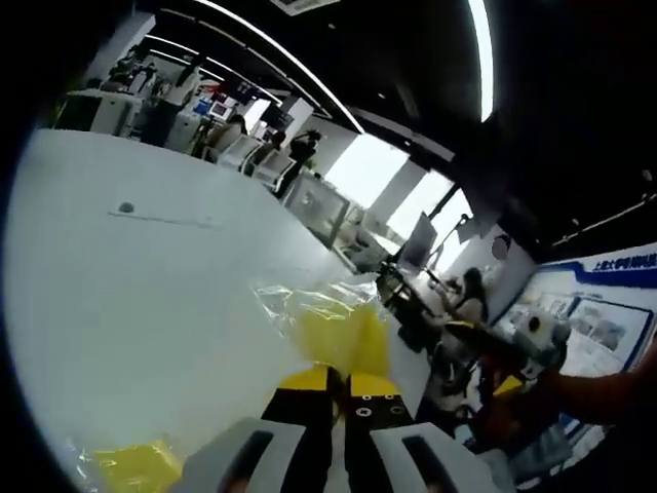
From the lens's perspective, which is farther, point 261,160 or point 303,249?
point 261,160

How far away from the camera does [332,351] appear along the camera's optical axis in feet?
0.36

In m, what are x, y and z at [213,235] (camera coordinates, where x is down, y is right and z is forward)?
(-0.056, -0.247, 0.371)

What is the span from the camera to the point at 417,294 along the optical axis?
68.5 centimetres

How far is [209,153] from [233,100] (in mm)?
1075

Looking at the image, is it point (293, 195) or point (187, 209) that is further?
point (293, 195)

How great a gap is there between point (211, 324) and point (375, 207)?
3.92 meters

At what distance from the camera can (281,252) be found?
52.0 cm

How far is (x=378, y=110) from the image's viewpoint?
10.260ft

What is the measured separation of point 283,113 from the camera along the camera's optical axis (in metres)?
2.55

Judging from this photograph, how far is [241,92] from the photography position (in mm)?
2019

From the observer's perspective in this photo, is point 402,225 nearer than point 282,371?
No

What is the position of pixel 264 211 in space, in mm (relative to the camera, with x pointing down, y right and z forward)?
(-169, -239, 651)

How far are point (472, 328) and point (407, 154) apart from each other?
13.555 feet

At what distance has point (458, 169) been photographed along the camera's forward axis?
57.5 centimetres

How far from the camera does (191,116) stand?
171.5 centimetres

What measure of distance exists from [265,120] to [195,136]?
1.04 m

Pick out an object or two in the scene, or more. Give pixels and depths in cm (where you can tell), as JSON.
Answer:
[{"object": "bagged yellow silicone block", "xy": [344, 339], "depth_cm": 11.0}, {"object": "white table", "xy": [153, 299]}]
